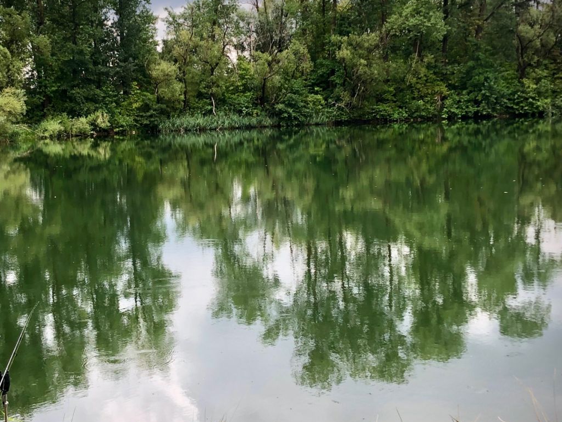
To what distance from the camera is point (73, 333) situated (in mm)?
6521

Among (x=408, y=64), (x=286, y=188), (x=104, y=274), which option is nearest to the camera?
(x=104, y=274)

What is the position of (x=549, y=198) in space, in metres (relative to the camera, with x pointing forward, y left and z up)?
(13.19, -5.31, 0.24)

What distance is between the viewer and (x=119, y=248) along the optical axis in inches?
402

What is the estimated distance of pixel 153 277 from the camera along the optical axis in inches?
341

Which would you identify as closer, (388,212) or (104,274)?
(104,274)

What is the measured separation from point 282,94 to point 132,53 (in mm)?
10603

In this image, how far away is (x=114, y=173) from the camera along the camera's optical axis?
1988 centimetres

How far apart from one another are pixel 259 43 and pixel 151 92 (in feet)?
27.9

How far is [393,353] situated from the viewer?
19.3 ft

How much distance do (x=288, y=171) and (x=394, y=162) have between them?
11.6 feet

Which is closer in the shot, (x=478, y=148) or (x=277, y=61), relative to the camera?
(x=478, y=148)

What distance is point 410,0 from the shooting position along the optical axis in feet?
133

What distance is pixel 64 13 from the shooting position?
41.7 meters

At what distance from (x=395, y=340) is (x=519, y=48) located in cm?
4100

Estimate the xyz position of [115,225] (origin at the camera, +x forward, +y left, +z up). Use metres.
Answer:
(11.97, 3.21, -0.29)

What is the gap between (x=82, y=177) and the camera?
18.7 m

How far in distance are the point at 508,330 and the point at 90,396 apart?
13.2 ft

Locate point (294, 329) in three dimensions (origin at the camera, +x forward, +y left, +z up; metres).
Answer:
(6.58, -0.13, -1.24)

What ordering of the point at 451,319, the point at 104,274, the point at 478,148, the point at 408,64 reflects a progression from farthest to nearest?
the point at 408,64
the point at 478,148
the point at 104,274
the point at 451,319

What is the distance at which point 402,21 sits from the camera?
130ft

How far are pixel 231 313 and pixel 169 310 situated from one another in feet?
2.49

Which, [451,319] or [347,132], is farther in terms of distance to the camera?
[347,132]
